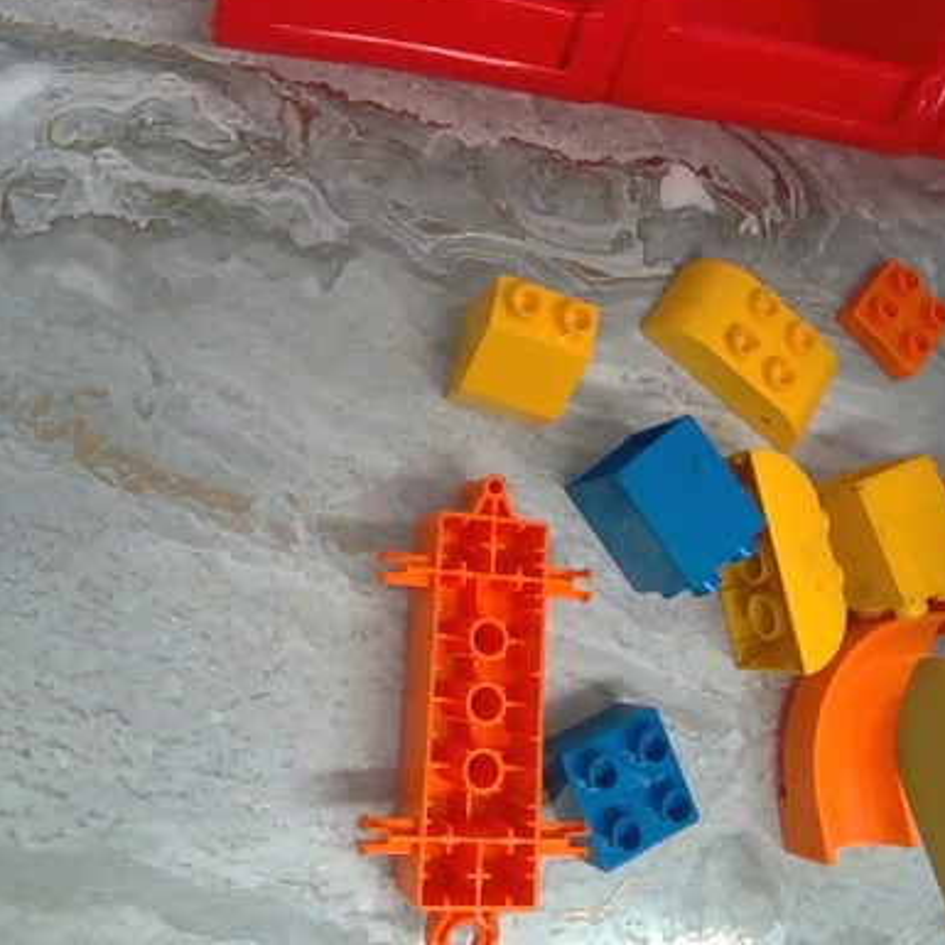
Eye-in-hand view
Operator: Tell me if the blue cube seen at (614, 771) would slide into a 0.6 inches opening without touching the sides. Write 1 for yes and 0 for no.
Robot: 0
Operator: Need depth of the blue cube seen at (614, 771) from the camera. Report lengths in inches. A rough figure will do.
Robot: 10 inches.
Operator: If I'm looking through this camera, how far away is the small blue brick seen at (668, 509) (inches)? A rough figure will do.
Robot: 10 inches.
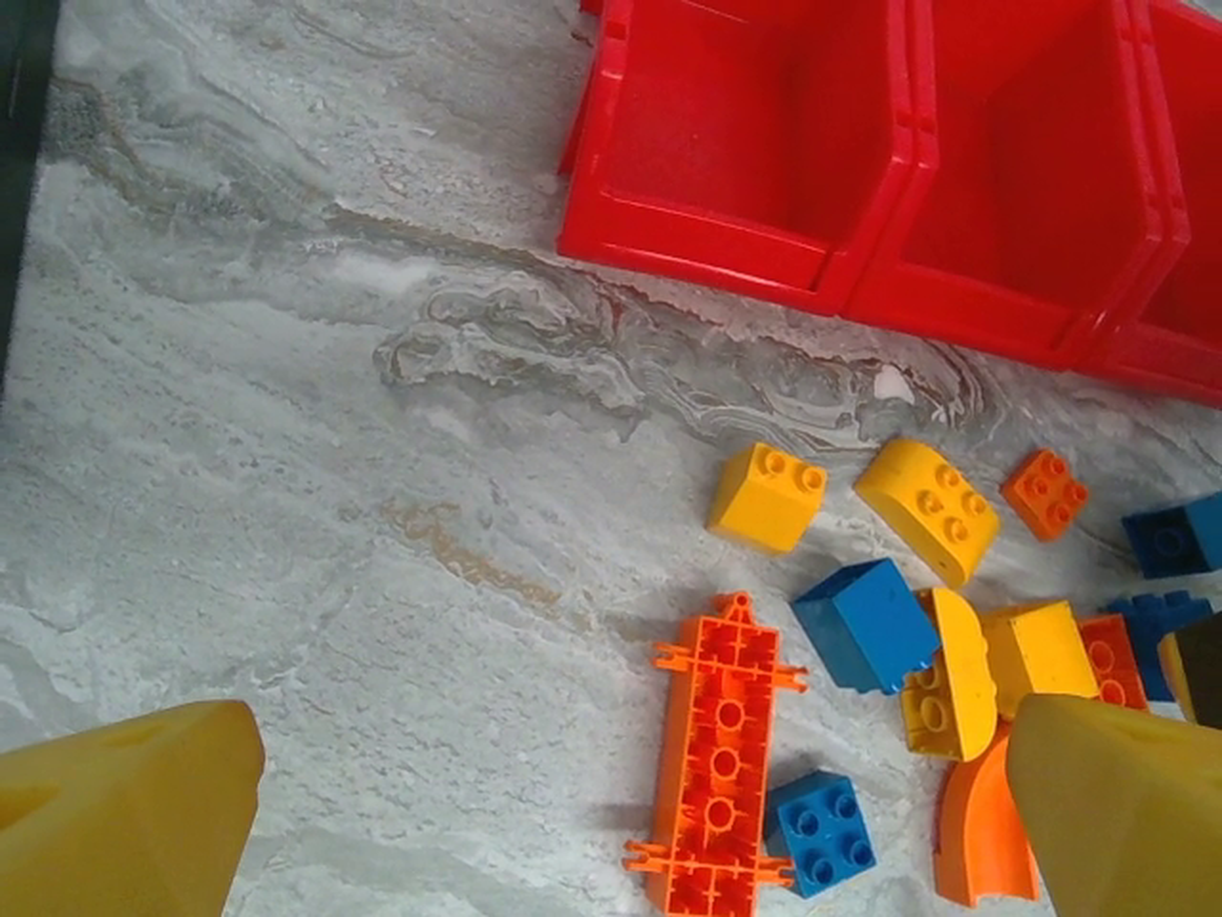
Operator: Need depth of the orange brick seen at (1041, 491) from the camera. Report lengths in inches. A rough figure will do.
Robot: 13 inches.
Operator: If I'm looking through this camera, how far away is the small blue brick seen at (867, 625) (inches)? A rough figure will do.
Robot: 11 inches.
